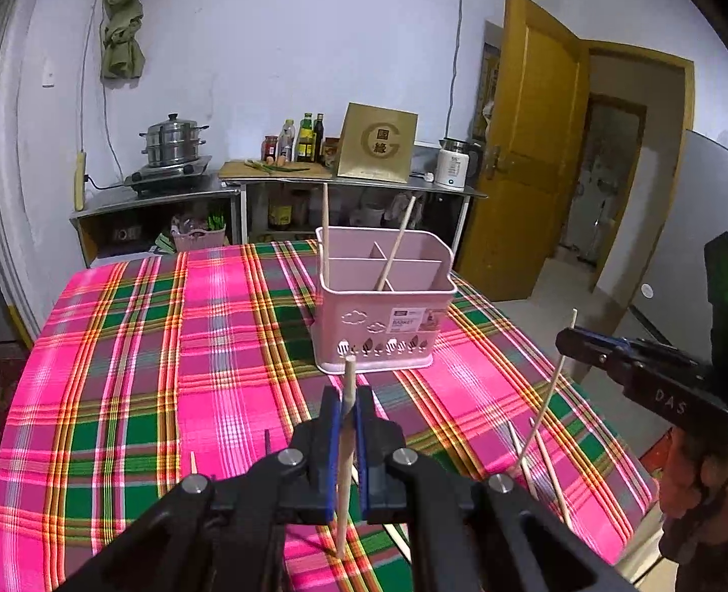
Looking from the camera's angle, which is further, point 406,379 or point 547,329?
point 547,329

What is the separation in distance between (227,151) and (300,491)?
1620mm

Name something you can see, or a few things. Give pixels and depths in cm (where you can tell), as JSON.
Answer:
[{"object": "upright wooden chopstick", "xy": [343, 499]}, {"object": "tablecloth", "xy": [146, 347], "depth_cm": 32.4}, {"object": "pink divided utensil basket", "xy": [385, 317], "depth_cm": 32.2}, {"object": "steel counter", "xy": [157, 200], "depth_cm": 91.6}, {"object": "yellow door", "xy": [522, 135], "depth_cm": 135.1}]

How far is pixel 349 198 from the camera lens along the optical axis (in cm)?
157.6

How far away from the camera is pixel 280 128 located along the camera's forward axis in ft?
4.45

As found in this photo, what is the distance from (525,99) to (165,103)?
1810 millimetres

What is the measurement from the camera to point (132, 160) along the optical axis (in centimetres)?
114.0

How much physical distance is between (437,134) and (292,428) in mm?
1791

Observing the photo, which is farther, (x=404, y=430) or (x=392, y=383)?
(x=392, y=383)

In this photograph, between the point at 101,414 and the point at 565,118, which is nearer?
the point at 101,414

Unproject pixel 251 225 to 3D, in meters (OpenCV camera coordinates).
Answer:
(-0.548, -0.354, 1.432)

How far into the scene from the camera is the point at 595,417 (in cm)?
32.3

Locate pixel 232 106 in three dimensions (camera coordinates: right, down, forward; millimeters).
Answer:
(-622, -940, 1212)

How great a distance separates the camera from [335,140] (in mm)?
1434

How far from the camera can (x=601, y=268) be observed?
7.998 feet

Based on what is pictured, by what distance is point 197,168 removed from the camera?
98.8cm

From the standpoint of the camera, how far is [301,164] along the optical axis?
1.30 metres

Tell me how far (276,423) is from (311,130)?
1458mm
